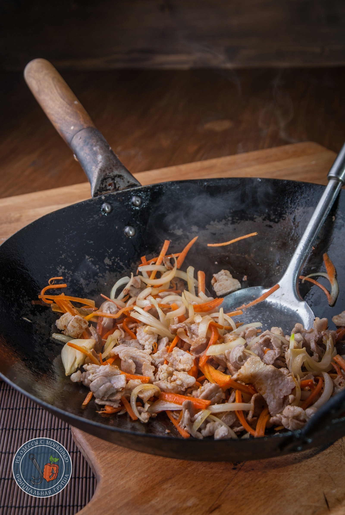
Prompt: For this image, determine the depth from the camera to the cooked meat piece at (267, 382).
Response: 0.547 m

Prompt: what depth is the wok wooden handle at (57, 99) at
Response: 0.751 m

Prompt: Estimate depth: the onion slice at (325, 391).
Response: 0.555 m

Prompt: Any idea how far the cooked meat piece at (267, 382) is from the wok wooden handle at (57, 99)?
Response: 0.430 m

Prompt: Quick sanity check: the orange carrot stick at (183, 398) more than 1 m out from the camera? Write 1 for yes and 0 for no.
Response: 0

